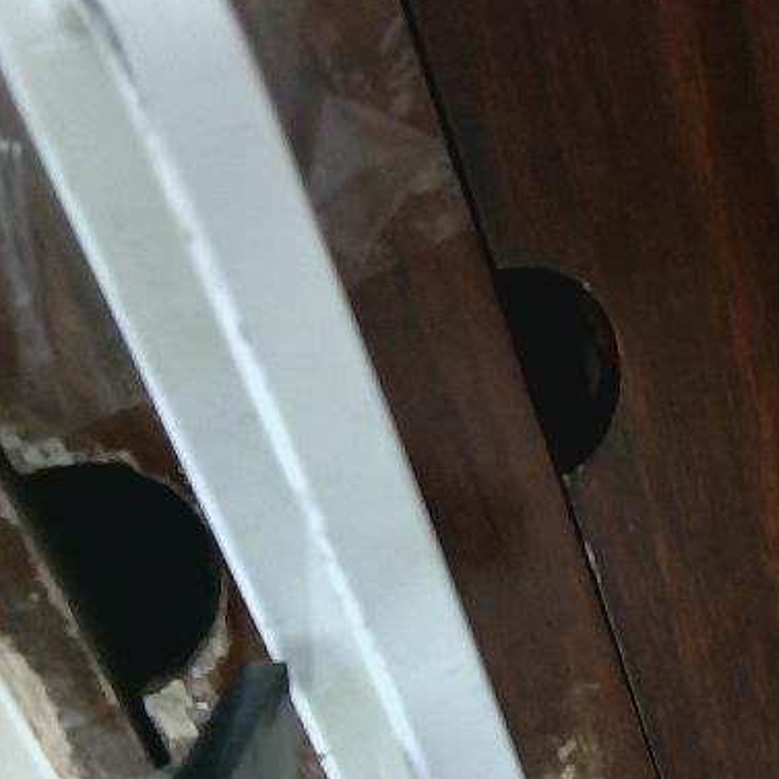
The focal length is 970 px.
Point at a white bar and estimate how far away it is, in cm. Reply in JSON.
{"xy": [114, 36], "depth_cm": 11.0}
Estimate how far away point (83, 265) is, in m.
0.133
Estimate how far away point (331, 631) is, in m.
0.137
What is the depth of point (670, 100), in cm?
17.2
